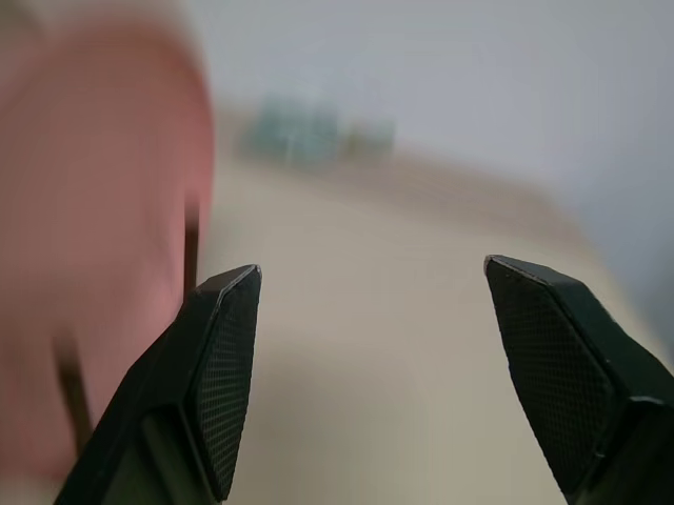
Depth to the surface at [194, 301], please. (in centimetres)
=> 7.5 centimetres
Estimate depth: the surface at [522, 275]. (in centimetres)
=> 8.4 centimetres
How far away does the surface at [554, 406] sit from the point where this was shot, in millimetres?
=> 71 millimetres
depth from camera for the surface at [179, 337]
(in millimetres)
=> 67 millimetres
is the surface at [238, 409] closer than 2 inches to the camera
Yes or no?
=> No
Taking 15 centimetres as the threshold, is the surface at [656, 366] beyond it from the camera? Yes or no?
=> No
